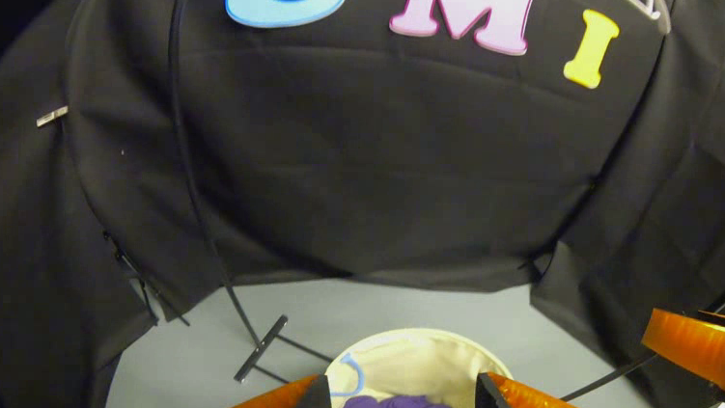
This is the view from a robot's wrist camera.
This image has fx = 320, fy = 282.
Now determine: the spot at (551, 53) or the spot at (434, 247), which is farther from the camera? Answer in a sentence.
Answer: The more distant is the spot at (434, 247).
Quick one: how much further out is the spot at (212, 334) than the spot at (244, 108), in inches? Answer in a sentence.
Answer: The spot at (212, 334) is farther by 10.8 in.
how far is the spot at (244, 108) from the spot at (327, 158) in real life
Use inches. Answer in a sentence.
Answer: It comes to 10.1 in.
